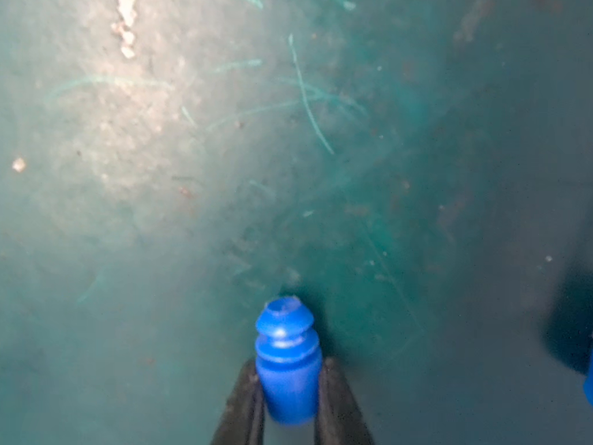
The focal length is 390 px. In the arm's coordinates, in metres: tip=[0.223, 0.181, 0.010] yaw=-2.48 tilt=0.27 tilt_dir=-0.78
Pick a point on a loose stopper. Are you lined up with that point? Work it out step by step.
Loose stopper: at (286, 355)
Spot straight below the gripper: (282, 386)
Gap right in the picture: about 0.001 m
Gap up in the picture: about 0.013 m
Picture right, in the arm's axes = (cos(yaw), sin(yaw)) = (cos(-2.48), sin(-2.48)) = (-0.789, -0.614)
Picture up, in the arm's axes = (-sin(yaw), cos(yaw)) = (0.614, -0.789)
Move = gap right * picture right + gap up * picture up = 0.001 * (-0.789, -0.614) + 0.013 * (0.614, -0.789) = (0.007, -0.011) m
Target = tip + move = (0.223, 0.181) + (0.007, -0.011) = (0.230, 0.170) m
Length of the move = sqrt(0.007^2 + (-0.011)^2) = 0.013 m
Lined up (within 0.02 m)? 0.013 < 0.02, so yes
